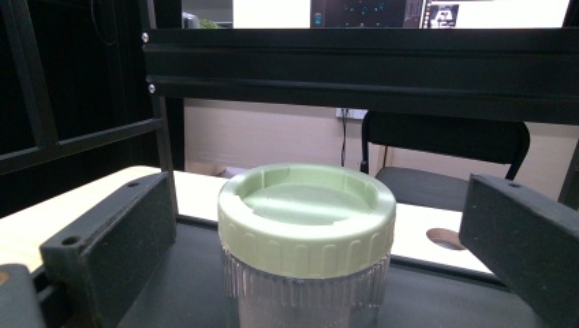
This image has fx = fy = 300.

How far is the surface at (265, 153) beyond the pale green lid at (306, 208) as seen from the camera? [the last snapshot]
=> 1.447 m
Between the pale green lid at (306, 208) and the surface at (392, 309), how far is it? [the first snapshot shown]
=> 0.166 m
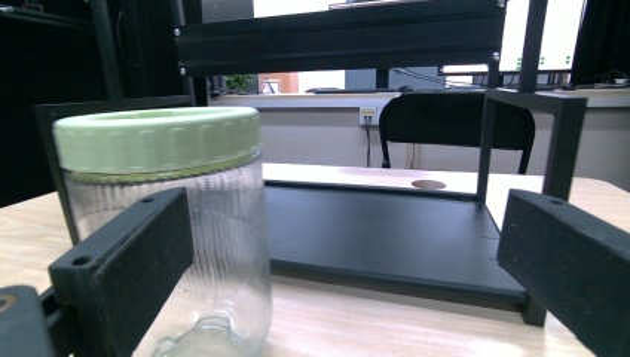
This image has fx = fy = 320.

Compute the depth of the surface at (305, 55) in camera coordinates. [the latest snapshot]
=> 0.385 m
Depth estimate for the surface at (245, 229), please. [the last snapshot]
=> 0.136 m
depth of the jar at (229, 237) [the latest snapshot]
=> 0.129 m
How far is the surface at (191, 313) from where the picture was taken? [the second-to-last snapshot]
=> 0.238 m
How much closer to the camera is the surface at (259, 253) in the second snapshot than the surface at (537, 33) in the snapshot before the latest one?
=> 0.056 m
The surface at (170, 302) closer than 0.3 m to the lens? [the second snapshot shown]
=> yep
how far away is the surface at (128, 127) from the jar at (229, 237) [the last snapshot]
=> 0.054 m
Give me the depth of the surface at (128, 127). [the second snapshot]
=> 0.104 m
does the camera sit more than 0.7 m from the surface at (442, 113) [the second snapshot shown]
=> yep
